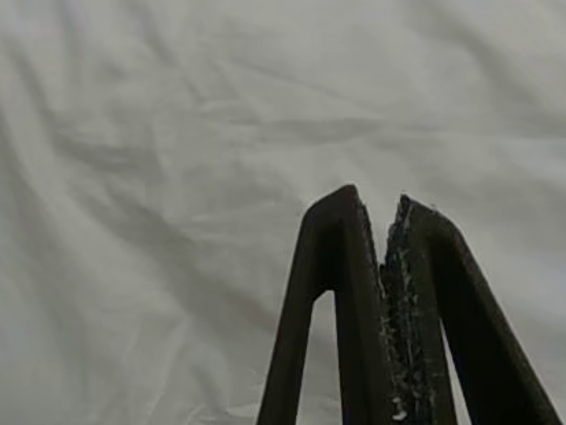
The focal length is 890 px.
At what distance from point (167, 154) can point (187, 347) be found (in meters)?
0.10

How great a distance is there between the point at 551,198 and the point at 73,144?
209 millimetres

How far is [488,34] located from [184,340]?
0.20 meters

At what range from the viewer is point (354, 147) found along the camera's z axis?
0.38m

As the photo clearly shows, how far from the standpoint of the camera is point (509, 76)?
0.37 meters

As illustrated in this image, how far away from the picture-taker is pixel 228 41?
1.274ft

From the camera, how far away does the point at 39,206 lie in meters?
0.40

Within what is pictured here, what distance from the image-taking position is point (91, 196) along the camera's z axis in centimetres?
40.0

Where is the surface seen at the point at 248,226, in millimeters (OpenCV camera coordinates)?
(-15, 7, 390)

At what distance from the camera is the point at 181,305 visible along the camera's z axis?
41.4cm

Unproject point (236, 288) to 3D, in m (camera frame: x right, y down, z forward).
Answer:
(-0.021, 0.035, 0.402)

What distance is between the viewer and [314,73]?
1.257 feet

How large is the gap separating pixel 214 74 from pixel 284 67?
0.03m

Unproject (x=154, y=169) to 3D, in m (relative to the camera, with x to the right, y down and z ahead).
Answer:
(-0.056, -0.019, 0.394)

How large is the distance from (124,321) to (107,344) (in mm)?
14

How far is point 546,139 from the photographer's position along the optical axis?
0.37m

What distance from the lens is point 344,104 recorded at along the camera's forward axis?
15.00 inches
